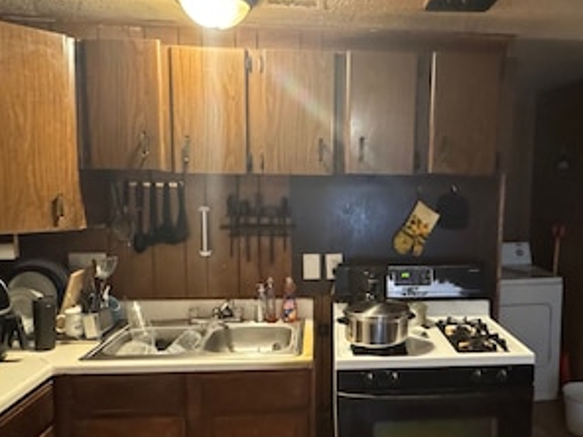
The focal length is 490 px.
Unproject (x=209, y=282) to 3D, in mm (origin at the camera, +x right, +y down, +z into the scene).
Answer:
(-379, 333, 2550)

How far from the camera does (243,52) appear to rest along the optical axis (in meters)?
2.28

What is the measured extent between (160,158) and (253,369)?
3.39ft

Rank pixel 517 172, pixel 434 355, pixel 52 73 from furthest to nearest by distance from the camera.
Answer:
pixel 517 172
pixel 52 73
pixel 434 355

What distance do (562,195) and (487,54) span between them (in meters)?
1.74

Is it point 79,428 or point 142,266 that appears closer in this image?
point 79,428

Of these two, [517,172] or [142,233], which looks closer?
[142,233]

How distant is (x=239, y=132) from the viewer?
2310 mm

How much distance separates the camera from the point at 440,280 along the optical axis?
232cm

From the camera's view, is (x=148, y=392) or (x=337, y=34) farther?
(x=337, y=34)

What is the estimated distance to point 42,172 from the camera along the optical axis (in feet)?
7.02

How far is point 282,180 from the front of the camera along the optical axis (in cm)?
251

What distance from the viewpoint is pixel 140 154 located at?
232 centimetres

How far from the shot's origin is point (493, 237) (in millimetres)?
2408

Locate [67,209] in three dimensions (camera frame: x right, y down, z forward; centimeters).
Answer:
(-90, -3, 224)

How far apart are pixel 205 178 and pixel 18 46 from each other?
0.88 m

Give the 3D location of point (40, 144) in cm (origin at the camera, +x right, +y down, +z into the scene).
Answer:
(-95, -28, 213)

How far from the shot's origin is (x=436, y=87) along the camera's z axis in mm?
2226

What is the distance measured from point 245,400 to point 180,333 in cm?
57

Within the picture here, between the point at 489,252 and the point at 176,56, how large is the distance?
69.9 inches

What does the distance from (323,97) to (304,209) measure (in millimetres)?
570

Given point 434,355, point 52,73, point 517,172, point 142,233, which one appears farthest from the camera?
point 517,172

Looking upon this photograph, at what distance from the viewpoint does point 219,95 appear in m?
2.30
